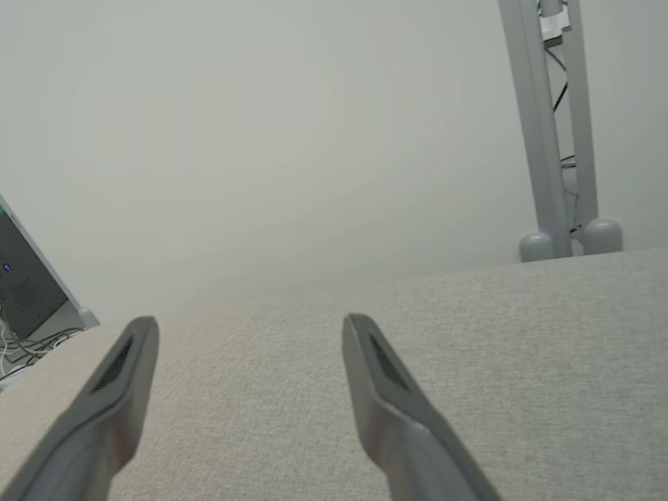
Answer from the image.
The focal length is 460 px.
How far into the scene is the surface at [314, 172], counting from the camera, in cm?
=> 69.5 centimetres
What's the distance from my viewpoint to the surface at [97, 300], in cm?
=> 96.9 centimetres
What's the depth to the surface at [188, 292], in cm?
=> 89.7 centimetres
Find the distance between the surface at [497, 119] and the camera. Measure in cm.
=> 60.4 centimetres
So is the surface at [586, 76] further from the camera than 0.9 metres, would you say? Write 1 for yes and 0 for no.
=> 0
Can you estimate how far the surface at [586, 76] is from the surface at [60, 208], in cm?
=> 88.9 centimetres
